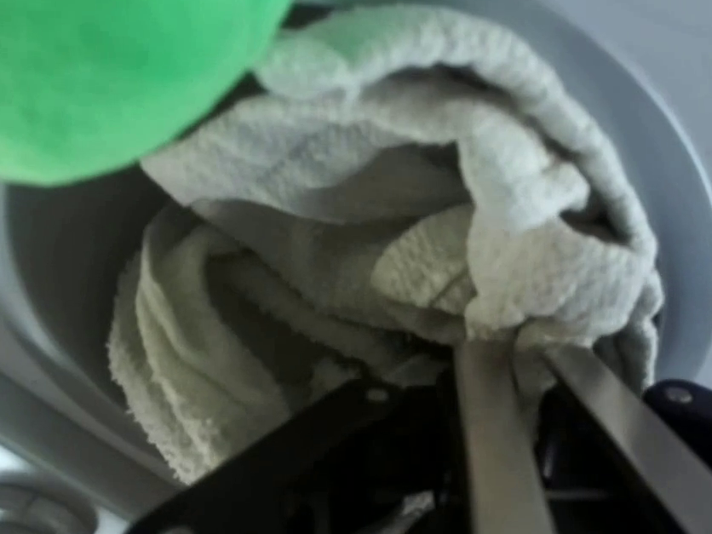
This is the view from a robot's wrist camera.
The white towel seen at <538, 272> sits 11 centimetres from the camera.
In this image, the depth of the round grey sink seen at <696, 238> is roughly 11 centimetres.
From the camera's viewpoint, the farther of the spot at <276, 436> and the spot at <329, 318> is the spot at <329, 318>.
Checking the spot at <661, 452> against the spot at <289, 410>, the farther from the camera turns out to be the spot at <289, 410>.
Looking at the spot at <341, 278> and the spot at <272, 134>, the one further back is the spot at <341, 278>.
